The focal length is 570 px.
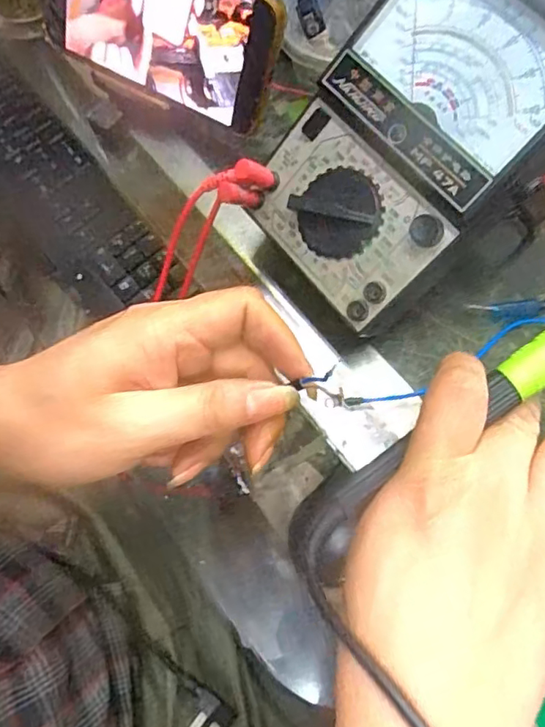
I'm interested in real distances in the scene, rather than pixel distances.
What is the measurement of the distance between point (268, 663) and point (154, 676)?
0.108m

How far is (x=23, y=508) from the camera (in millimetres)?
492

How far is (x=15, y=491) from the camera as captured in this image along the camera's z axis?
0.494 metres

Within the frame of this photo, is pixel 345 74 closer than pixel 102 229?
Yes

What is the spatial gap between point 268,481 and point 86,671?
0.535 feet

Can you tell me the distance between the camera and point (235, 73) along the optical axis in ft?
1.112

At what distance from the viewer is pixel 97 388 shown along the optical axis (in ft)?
0.780

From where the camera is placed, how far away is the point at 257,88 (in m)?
0.343

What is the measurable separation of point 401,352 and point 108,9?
27.6 centimetres

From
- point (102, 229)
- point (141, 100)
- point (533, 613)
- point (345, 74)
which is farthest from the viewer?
point (102, 229)

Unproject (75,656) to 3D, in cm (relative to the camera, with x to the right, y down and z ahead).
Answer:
(-12.0, 17.9, 36.8)

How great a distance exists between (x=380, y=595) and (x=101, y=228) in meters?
0.391

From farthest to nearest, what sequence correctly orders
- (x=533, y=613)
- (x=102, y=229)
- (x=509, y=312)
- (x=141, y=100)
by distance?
(x=102, y=229) > (x=141, y=100) > (x=509, y=312) > (x=533, y=613)

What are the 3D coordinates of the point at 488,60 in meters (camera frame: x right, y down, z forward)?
(0.099, -0.139, 0.253)

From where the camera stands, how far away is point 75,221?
49.9cm

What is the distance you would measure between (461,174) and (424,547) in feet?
0.530

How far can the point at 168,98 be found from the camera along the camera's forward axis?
1.202ft

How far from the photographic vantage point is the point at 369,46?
28.0cm

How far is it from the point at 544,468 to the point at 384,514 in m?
0.070

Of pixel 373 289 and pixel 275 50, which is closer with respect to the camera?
pixel 373 289

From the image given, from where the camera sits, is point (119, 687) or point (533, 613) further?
point (119, 687)

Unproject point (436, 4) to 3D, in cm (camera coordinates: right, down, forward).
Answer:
(7.8, -17.0, 26.3)

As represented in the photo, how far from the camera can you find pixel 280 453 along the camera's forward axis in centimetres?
43.7
